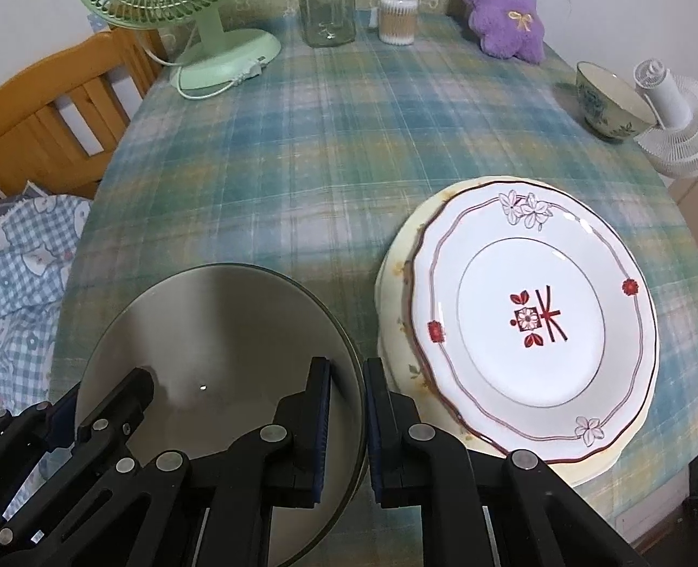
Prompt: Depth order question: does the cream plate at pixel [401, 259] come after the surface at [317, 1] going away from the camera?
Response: no

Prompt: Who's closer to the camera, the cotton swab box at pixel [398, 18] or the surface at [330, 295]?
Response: surface at [330, 295]

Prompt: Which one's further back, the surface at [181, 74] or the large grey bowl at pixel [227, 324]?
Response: surface at [181, 74]

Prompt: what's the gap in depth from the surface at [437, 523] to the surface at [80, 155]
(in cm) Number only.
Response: 51.7

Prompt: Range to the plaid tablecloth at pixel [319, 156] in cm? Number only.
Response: 28.5

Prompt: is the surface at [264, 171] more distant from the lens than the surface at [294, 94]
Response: no

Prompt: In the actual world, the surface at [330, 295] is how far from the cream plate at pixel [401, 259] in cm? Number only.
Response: 5.9

